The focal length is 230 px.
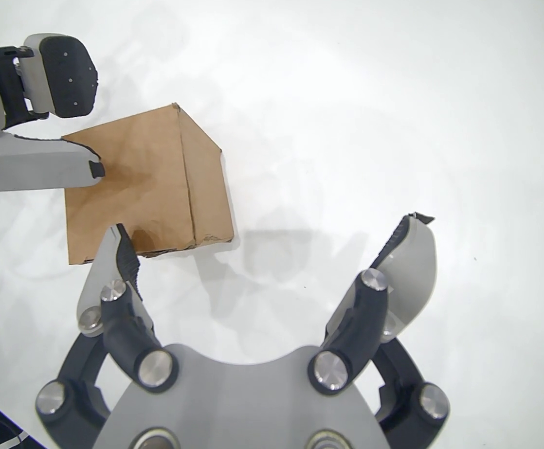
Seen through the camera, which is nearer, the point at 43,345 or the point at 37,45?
the point at 37,45

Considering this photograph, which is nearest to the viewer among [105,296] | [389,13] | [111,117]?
[105,296]

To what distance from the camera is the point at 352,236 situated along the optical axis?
0.192 meters

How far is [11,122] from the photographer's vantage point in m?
0.129

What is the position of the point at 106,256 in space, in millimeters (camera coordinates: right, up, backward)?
(-69, -13, -91)

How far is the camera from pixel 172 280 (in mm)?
204

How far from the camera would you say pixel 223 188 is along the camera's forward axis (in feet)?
0.623

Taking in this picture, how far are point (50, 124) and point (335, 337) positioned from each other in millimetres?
321

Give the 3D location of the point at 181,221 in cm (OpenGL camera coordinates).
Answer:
(-4.8, 0.2, -11.8)

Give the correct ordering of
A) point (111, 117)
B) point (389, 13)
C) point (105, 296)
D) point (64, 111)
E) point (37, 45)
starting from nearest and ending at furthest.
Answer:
point (105, 296), point (37, 45), point (64, 111), point (389, 13), point (111, 117)

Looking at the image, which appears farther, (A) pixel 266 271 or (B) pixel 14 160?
(A) pixel 266 271

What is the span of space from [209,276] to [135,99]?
18.2cm

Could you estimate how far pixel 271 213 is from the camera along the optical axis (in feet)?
0.644

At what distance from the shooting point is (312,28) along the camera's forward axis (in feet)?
0.626

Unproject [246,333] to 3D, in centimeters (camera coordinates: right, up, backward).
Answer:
(-2.2, -9.1, -20.0)

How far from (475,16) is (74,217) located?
1.133ft

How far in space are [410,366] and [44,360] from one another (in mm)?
327

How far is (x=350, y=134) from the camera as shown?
0.190 meters

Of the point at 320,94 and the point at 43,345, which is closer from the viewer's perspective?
the point at 320,94

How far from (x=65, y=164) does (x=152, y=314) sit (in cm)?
15.9

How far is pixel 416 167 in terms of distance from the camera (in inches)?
7.36

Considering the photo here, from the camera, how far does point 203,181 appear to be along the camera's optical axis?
0.475ft

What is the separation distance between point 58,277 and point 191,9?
0.976 feet
